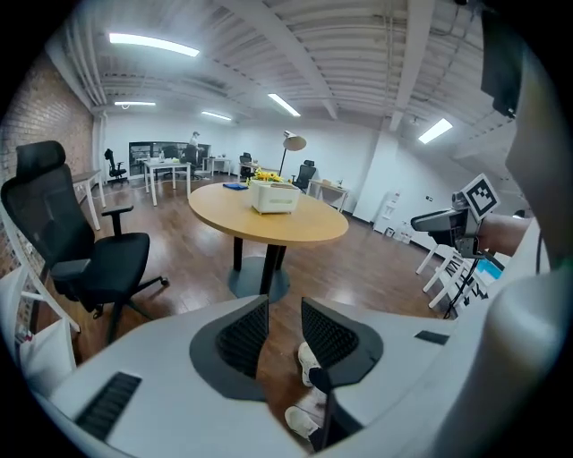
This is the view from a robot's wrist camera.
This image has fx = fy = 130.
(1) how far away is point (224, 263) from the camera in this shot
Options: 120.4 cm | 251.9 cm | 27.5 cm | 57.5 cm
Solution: 120.4 cm
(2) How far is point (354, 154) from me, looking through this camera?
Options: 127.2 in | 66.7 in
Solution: 127.2 in
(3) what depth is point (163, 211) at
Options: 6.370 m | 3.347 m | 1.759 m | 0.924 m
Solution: 1.759 m
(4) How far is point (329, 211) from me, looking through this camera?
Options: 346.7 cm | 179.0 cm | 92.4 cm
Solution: 92.4 cm
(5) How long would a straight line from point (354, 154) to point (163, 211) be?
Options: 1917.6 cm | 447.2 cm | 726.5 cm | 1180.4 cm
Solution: 447.2 cm
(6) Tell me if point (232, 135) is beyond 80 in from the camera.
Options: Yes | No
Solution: Yes
